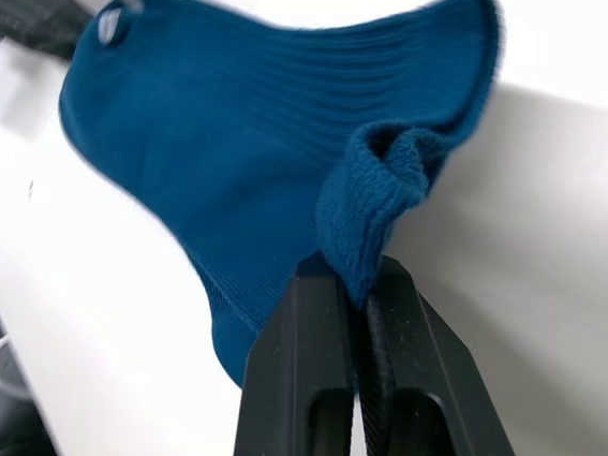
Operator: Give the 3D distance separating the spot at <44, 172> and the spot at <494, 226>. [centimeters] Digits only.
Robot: 19.9
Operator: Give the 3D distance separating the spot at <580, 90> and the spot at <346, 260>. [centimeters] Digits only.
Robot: 8.0
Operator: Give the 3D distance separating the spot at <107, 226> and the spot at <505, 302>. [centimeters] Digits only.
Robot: 14.4
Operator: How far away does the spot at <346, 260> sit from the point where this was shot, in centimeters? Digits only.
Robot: 7.3
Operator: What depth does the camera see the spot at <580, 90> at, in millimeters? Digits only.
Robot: 104
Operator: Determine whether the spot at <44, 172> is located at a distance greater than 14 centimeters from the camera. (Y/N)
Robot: Y
